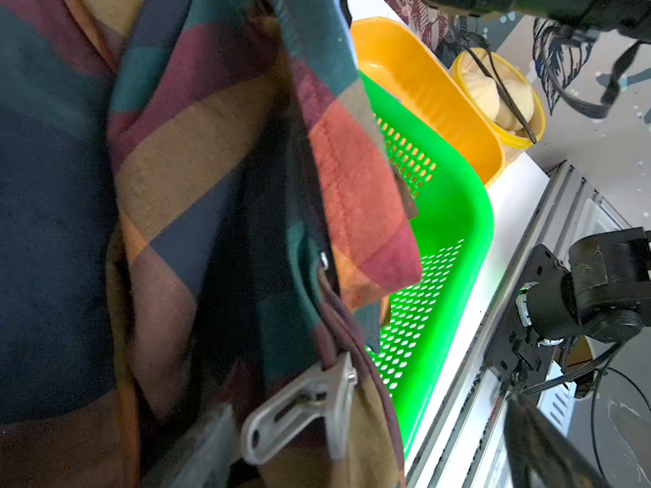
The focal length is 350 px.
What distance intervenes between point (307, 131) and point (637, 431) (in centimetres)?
54.2

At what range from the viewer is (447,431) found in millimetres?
334

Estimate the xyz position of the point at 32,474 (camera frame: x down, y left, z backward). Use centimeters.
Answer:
(8.5, 11.5, -16.1)

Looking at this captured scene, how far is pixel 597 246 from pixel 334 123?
1.038 ft

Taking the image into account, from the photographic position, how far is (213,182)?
0.187 m

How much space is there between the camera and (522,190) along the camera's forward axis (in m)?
0.511

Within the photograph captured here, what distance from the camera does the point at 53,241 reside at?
7.46 inches

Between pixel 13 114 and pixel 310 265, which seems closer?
pixel 310 265

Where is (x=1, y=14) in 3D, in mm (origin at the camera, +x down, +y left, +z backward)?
(-108, 160, -186)

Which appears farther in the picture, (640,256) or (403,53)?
(403,53)

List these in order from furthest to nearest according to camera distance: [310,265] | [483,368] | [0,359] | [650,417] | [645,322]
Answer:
[650,417] → [483,368] → [645,322] → [0,359] → [310,265]

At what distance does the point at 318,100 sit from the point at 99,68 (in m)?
0.167

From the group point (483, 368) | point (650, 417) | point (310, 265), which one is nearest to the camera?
point (310, 265)

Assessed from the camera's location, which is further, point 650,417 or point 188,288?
point 650,417

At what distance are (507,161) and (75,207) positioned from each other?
0.499m

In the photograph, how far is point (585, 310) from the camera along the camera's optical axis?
308mm

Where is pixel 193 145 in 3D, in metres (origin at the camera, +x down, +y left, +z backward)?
(-0.048, 0.066, -0.186)

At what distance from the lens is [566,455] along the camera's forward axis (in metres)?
0.069

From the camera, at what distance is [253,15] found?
0.216 meters

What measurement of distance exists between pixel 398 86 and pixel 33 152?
1.383 feet

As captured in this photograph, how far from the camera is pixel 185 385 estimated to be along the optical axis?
0.648 feet

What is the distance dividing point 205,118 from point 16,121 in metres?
0.086

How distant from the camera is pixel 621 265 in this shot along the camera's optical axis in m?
0.291
